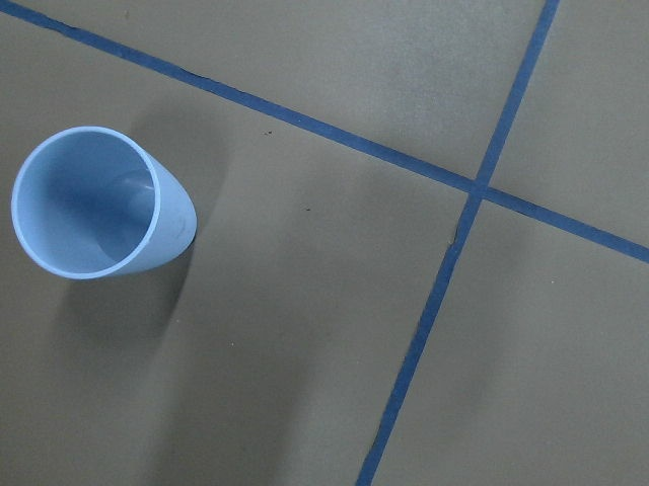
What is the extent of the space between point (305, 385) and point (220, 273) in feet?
0.330

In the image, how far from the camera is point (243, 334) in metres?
0.337

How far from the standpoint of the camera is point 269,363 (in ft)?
1.098

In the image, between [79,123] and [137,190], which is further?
[79,123]

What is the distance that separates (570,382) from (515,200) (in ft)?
0.437

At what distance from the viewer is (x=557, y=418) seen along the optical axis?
327 mm

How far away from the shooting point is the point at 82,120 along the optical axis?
352mm

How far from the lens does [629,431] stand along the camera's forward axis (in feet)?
1.066

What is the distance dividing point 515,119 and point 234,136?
8.16 inches

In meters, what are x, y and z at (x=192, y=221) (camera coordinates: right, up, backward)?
(-0.091, 0.014, -0.318)

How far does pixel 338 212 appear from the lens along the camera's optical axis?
0.342 m

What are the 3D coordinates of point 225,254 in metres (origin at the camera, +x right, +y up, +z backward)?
(-0.073, -0.010, -0.341)

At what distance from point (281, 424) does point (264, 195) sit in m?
0.164

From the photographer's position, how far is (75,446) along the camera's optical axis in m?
0.334

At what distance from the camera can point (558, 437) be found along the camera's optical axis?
0.326 metres

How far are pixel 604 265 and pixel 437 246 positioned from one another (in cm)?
11.9

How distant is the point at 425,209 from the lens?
1.117 ft

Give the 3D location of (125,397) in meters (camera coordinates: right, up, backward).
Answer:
(-0.144, -0.112, -0.335)

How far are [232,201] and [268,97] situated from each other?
8.3cm
